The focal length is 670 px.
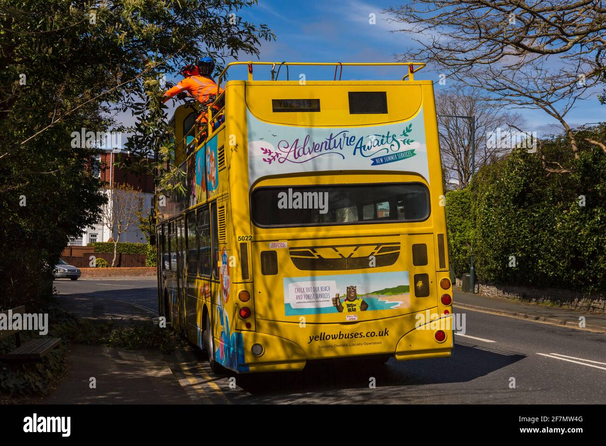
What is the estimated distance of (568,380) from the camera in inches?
365

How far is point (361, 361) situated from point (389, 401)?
3.26 meters

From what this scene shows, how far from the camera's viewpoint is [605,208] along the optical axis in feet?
62.1

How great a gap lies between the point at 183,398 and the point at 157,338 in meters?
5.27

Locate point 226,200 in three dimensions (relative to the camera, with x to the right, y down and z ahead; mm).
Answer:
(-986, -287, 8695)

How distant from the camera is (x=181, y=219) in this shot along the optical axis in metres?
12.9

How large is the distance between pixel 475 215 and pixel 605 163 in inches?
384

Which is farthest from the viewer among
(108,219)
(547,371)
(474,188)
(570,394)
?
(108,219)

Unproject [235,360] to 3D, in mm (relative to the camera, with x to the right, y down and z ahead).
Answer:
(-842, 1722, 8398)

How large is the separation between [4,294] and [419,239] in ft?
25.6

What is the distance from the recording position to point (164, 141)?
10398 millimetres

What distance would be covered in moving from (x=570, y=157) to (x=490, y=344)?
12.0 meters

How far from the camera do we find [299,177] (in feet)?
28.5

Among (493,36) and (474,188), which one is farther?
(474,188)

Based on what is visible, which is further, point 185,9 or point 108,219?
point 108,219

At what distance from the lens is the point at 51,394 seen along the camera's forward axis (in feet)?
27.1

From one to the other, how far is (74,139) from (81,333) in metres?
3.84

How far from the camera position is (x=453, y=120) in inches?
2163

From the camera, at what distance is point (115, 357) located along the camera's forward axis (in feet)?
39.0

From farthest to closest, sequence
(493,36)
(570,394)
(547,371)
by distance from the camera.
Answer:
(493,36), (547,371), (570,394)

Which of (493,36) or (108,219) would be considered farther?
(108,219)

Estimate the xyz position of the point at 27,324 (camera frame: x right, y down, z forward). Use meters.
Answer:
(-4.91, 1.81, 11.98)

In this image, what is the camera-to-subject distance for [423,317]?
8828 mm
